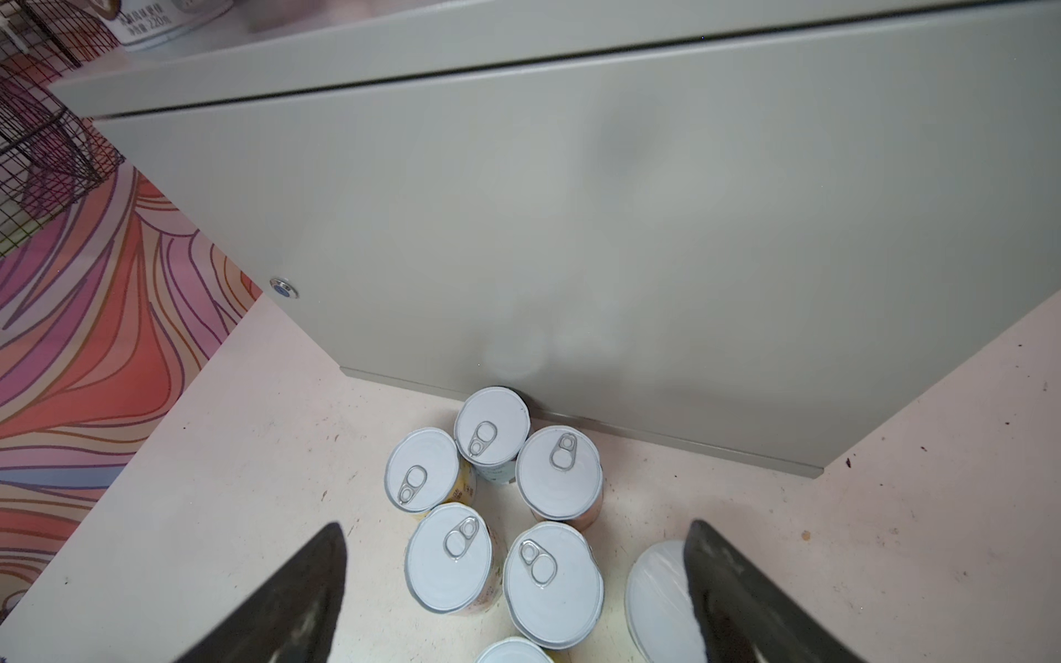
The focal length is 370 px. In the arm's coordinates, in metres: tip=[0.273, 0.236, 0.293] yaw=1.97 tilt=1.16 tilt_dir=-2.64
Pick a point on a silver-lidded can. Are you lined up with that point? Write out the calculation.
Silver-lidded can: pixel (455, 551)
Going straight down, the gripper lands at: (576, 610)
Gap right in the image ≈ -0.094 m
Gap up in the image ≈ 0.041 m
Image right, in the arm's axes = (cos(yaw), sin(yaw)) = (cos(1.97), sin(1.97)) = (-0.389, 0.921)
Image up, in the arm's axes = (-sin(yaw), cos(yaw)) = (-0.921, -0.389)
Move = gap right × image right + gap up × image up = -0.094 × (-0.389, 0.921) + 0.041 × (-0.921, -0.389) = (-0.001, -0.103) m
Target = tip + move = (0.273, 0.236) + (-0.001, -0.103) = (0.272, 0.133) m
Distance to move = √((-0.001)² + (-0.103)²) = 0.103 m
Lined up (within 0.02 m)? 0.103 ≥ 0.02, so no
